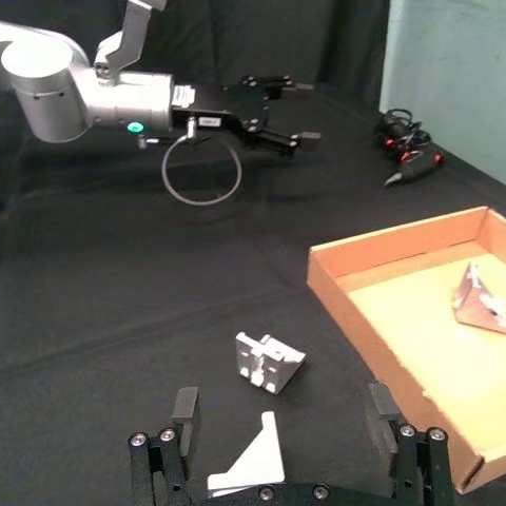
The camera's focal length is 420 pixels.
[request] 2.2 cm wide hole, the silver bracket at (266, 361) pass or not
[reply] No
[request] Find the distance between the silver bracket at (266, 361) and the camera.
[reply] 272 mm or so.
